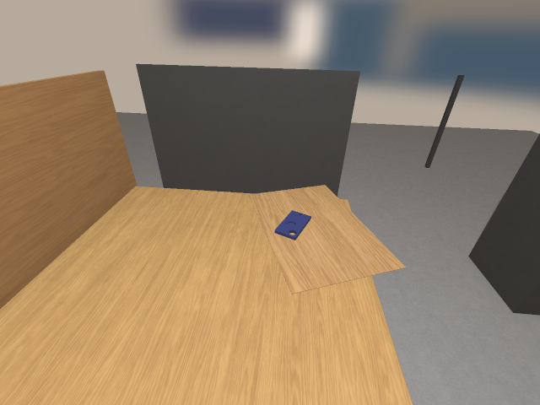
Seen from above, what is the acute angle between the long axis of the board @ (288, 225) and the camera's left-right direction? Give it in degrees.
61°

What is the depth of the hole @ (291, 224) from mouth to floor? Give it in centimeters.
0.5 centimetres

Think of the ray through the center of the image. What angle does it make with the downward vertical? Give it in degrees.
58°

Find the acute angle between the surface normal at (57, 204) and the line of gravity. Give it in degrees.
90°

